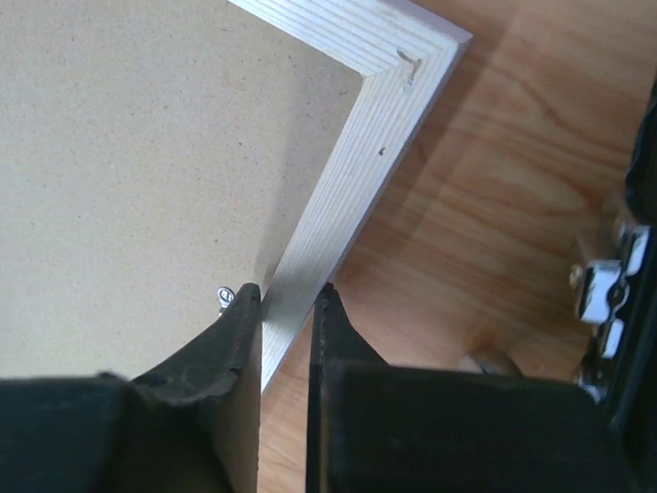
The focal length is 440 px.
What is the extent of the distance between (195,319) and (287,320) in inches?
1.93

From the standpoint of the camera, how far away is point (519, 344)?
0.140 meters

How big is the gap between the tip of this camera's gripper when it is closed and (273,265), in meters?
0.015

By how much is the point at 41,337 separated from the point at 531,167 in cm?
26.5

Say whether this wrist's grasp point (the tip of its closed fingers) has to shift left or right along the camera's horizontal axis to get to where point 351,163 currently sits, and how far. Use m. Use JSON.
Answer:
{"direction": "right", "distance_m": 0.022}

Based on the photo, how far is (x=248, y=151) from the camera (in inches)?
5.54

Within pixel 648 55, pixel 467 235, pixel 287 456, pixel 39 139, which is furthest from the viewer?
pixel 287 456

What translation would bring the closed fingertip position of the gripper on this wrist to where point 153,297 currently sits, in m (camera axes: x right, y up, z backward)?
(-0.062, -0.005, -0.042)

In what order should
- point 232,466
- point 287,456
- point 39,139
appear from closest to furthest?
1. point 232,466
2. point 39,139
3. point 287,456

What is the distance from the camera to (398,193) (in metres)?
0.132

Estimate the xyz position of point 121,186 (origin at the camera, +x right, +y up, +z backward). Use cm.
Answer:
(-8.1, 2.4, -16.8)

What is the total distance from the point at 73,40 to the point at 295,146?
89 mm

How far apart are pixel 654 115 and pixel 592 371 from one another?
5.2 centimetres

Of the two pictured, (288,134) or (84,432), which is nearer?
(84,432)

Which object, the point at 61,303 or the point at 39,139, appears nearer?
the point at 39,139

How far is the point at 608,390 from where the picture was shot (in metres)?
0.093

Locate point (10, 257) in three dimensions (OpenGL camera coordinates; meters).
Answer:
(-0.168, -0.006, -0.220)

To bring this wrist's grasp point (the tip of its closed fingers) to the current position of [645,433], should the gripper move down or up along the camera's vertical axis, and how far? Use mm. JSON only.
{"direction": "down", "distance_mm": 23}

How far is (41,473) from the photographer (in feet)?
0.092

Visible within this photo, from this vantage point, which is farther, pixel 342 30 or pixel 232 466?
pixel 342 30

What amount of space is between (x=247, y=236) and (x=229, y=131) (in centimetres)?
3.7

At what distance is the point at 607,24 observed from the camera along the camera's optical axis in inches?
3.78

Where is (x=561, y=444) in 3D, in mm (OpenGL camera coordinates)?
(16, -14, -31)

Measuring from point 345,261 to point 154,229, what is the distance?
0.259 ft

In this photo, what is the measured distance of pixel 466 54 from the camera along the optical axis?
108 millimetres

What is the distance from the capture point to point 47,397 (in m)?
0.031

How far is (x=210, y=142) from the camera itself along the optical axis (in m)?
0.144
